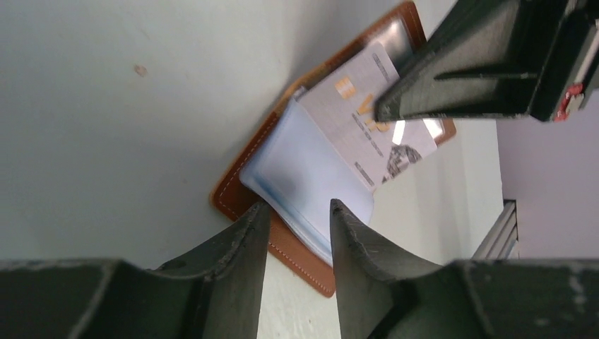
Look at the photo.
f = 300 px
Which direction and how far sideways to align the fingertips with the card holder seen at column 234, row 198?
0.030 m to the left.
